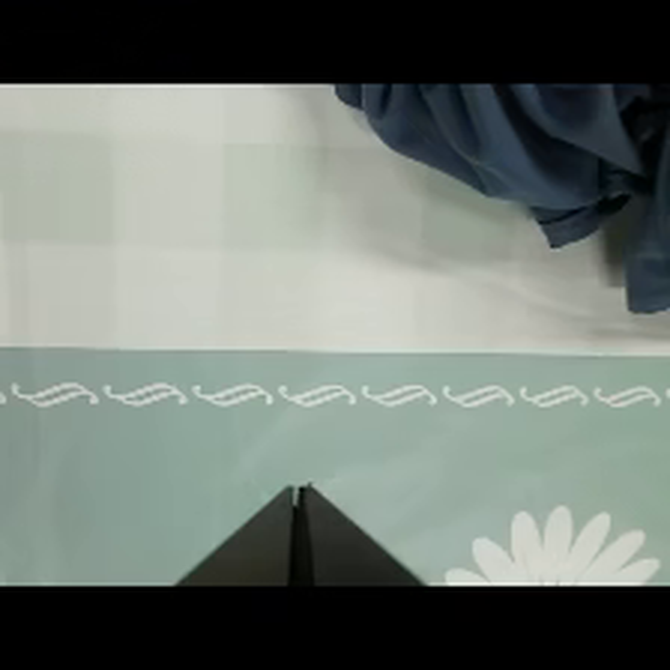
Prompt: For this image, determine the depth of point (76, 279).
Response: Approximately 10.9 inches.

Prompt: Distance to point (201, 375) exceeds distance to point (318, 503) by how much?
Response: Approximately 4.6 inches.

Prompt: Distance from point (638, 399) to point (456, 423)?
Response: Approximately 3.6 inches.

Prompt: What distance separates point (638, 399) from the camera?
Response: Approximately 13.0 inches.

Prompt: Could you estimate how far point (456, 423) is from the camera?
Response: Approximately 12.5 inches.

Prompt: how far away is point (318, 503) from point (195, 270)
Response: Approximately 5.4 inches.

Prompt: How far off is point (195, 270) from whoever took this picture?
Response: Approximately 11.2 inches.

